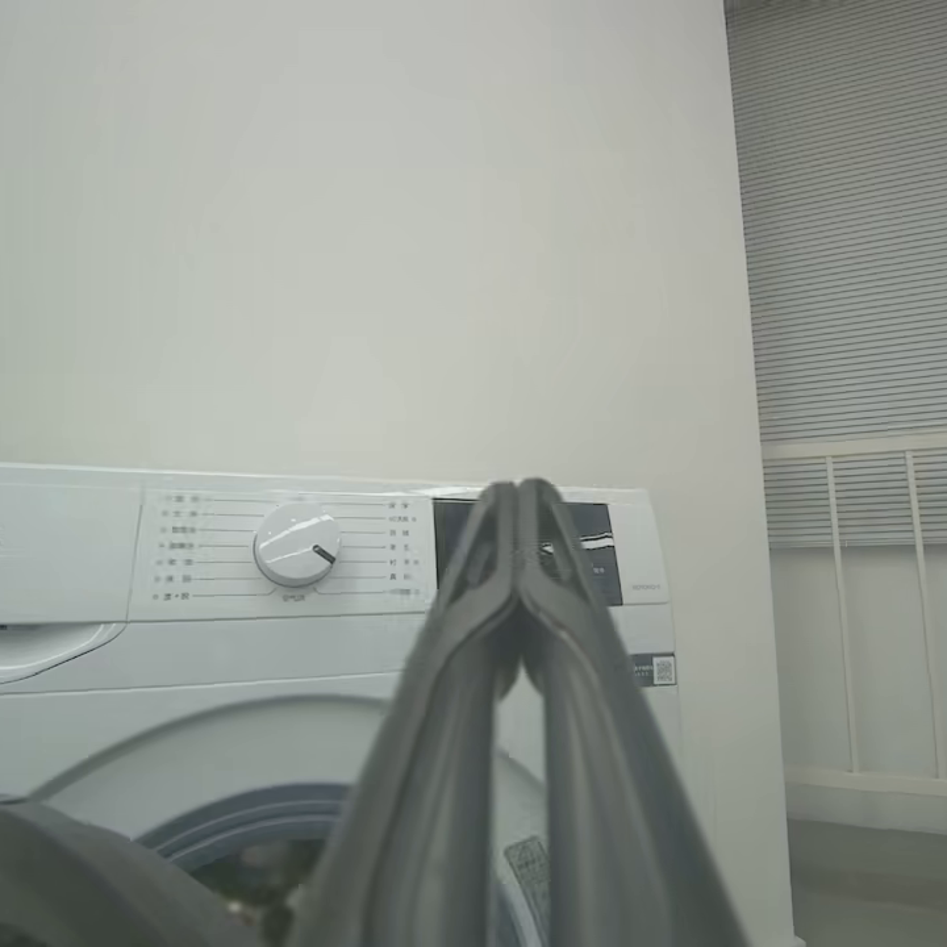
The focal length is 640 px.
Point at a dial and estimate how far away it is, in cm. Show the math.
Location: (293, 543)
Edges: (253, 544), (341, 544)
Size in the image = 341 − 253 = 88 px
Real size ≈ 5.6 cm
Depth = focal length × real size / size in the image = 640 × 5.6 / 88 = 40.7 cm
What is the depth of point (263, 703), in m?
0.419
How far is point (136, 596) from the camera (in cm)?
40.2
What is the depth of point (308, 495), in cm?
44.6
